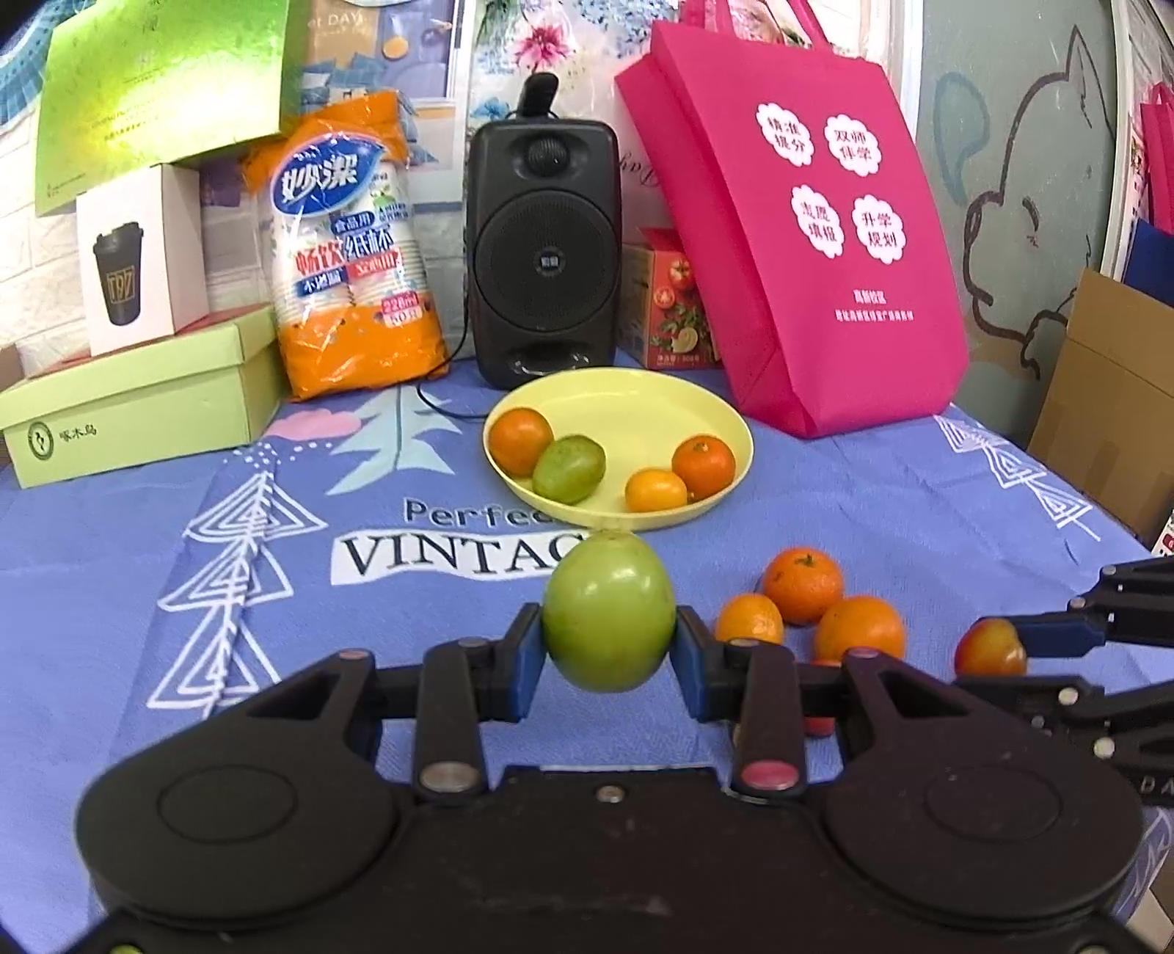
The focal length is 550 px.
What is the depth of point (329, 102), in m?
0.37
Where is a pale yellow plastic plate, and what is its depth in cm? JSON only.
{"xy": [646, 411], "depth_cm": 43.0}
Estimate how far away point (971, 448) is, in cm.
42.8
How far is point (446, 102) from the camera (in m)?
0.41
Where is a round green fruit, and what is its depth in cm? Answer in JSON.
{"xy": [609, 613], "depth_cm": 12.9}
